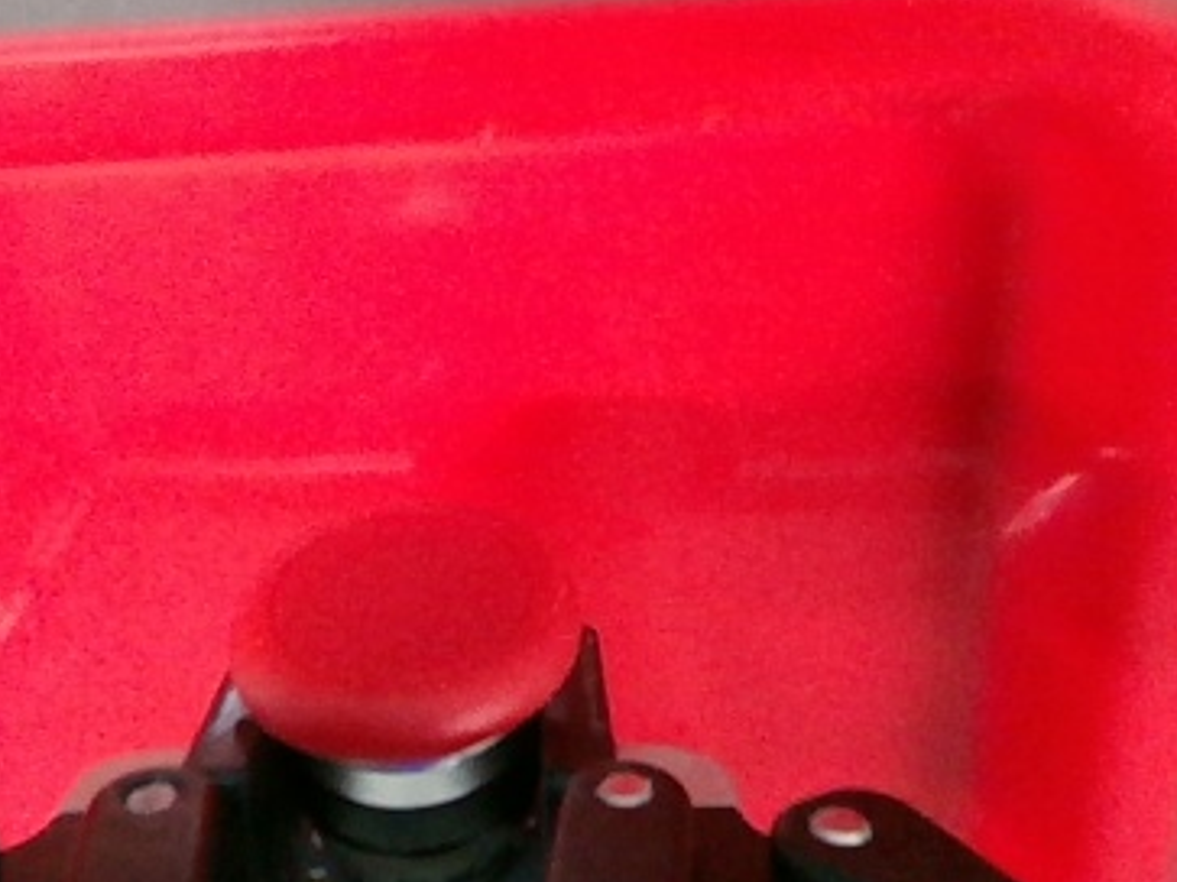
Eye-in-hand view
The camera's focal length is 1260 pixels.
Would a 2 centimetres gap between the fingers be wide enough for the red button?
(A) No
(B) Yes
Answer:
A
To be centred horizontally in the shot, must the red button move to the right or to the left?
(A) right
(B) left
Answer:
A
